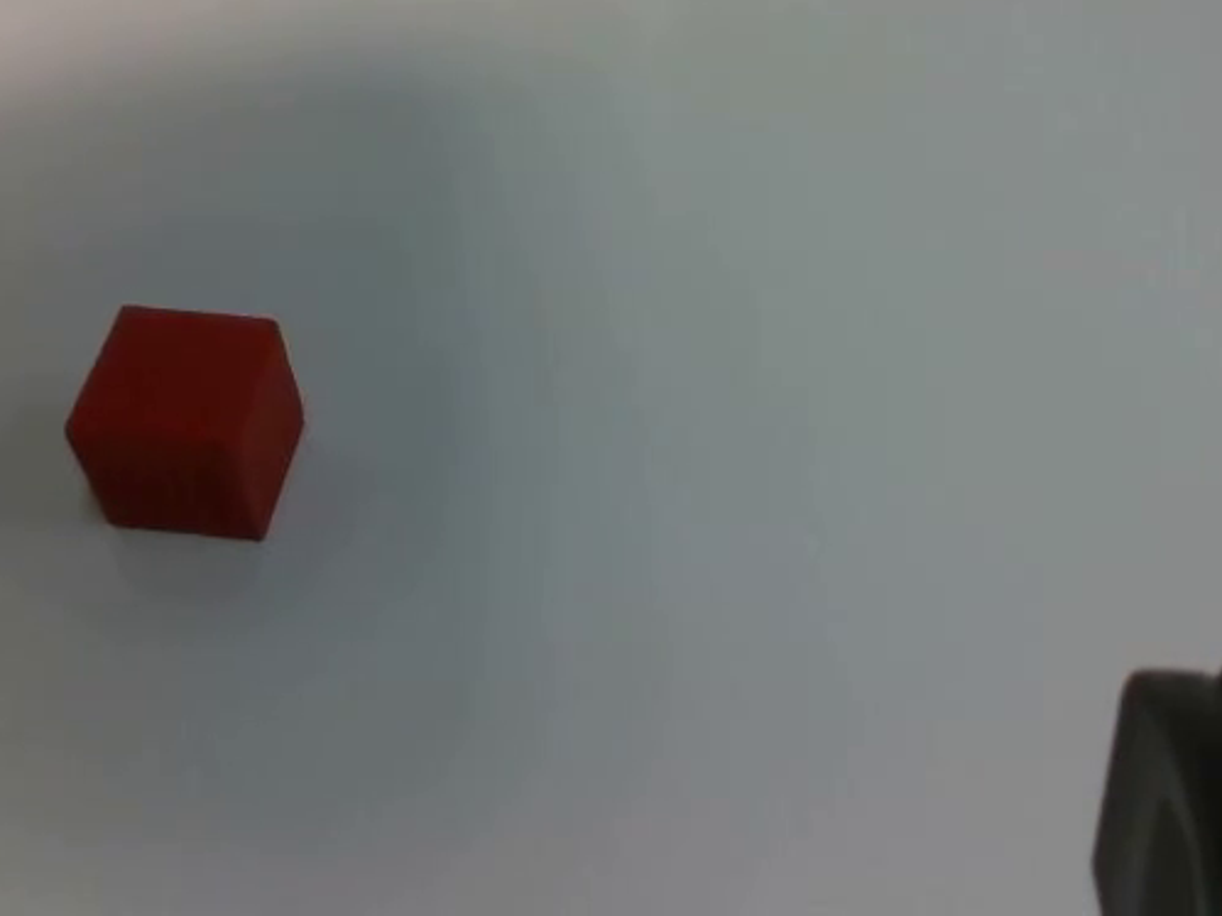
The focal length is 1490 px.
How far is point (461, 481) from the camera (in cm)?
47.2
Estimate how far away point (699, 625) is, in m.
0.44
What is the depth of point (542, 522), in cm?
46.1
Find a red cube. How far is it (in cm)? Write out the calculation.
Location: (187, 424)
Edge pixels: (73, 410), (300, 433)
Span in the image = sqrt((300 - 73)**2 + (433 - 410)**2) = 228 px
Physical span ~ 7.1 cm
Distance = focal length * physical span / span in the image = 1490 * 7.1 / 228 = 46.4 cm
